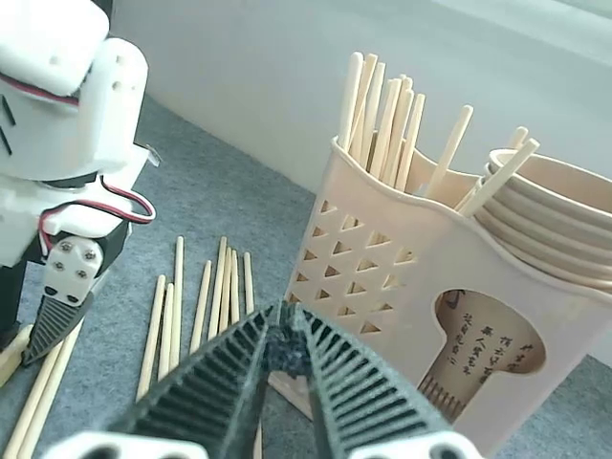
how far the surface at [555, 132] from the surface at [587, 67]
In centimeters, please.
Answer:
5.9 cm
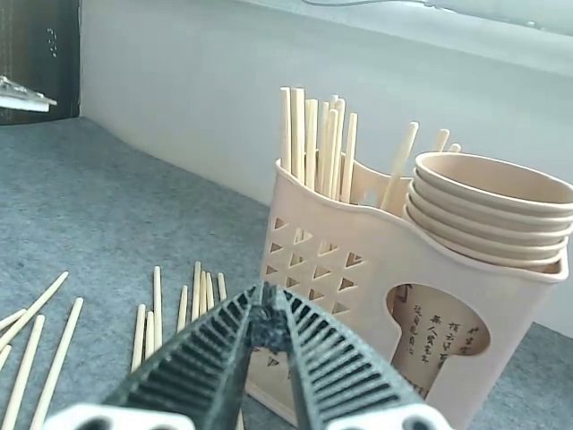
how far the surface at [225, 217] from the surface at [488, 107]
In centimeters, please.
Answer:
31.3 cm
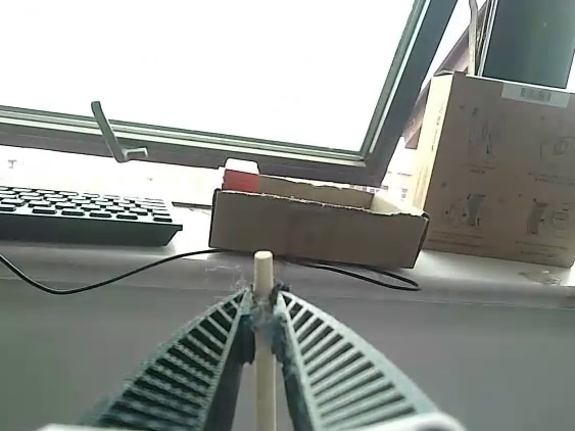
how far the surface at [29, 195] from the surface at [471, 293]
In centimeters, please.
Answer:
39.1 cm
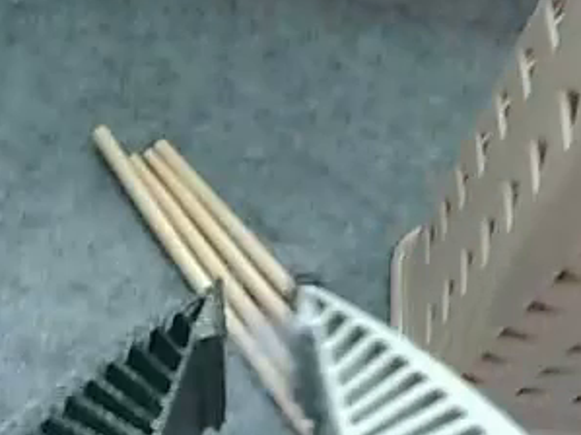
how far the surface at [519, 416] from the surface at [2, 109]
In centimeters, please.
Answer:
19.4 cm
